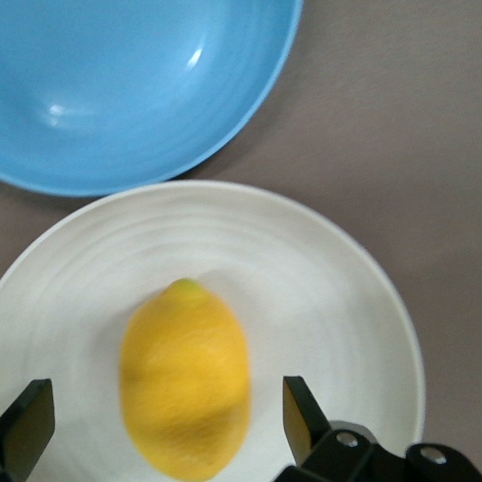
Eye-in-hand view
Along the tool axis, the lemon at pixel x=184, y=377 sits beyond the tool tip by 0.4 in.
